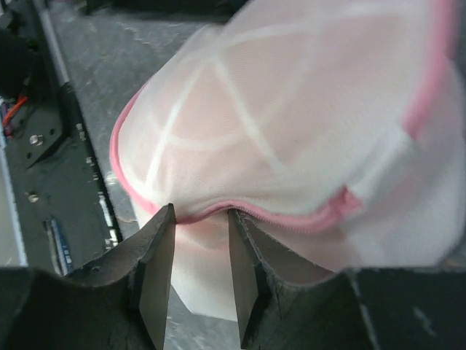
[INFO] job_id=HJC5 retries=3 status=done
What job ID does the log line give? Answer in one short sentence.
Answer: The job ID is HJC5.
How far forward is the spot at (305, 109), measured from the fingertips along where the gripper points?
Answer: 0.021 m
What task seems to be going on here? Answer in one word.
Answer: Grasping
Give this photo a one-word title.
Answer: Fabric
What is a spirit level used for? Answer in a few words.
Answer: Checking that surfaces are level
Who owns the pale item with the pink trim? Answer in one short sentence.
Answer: The photo can't show who owns it.
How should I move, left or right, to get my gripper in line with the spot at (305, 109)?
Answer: right
